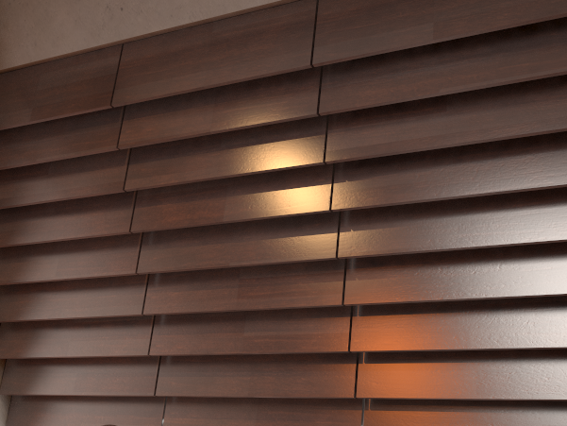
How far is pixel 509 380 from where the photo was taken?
310cm

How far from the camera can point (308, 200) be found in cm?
337

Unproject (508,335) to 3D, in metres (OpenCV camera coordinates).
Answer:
(0.82, 0.45, 3.08)

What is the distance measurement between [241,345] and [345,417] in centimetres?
53

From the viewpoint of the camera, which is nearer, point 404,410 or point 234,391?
point 404,410

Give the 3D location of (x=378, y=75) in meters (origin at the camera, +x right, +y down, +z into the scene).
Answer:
(0.36, -0.52, 3.22)

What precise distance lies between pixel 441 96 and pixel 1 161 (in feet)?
7.09

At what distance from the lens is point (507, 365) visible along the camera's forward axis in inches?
123

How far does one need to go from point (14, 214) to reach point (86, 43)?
0.95 meters

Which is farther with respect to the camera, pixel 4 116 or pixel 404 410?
pixel 4 116

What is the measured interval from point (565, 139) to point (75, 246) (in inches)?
89.4

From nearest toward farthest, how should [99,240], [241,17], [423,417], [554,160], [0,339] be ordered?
[554,160] → [423,417] → [241,17] → [99,240] → [0,339]

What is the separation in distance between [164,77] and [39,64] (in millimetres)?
824

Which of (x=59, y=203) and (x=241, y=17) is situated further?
(x=59, y=203)

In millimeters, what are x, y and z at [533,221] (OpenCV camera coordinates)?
(886, 31, 3015)

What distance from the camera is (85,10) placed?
3.81 meters

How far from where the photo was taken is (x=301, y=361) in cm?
352

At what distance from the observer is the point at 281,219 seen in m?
3.51

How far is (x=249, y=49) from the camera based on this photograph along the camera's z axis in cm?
346

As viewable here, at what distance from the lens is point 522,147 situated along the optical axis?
3.05m

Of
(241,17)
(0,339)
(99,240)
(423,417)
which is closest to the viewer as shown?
(423,417)

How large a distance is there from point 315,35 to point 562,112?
987 millimetres

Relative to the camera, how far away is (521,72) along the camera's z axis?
9.69 ft
